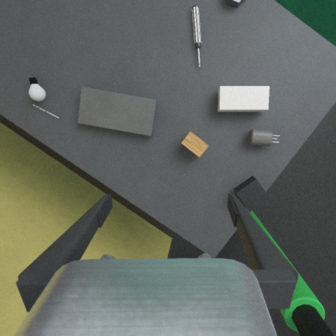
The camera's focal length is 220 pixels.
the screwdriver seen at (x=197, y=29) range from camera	17.1 inches.
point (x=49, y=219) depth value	32.4 inches.
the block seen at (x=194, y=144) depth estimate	17.1 inches.
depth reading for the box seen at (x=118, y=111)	18.4 inches.
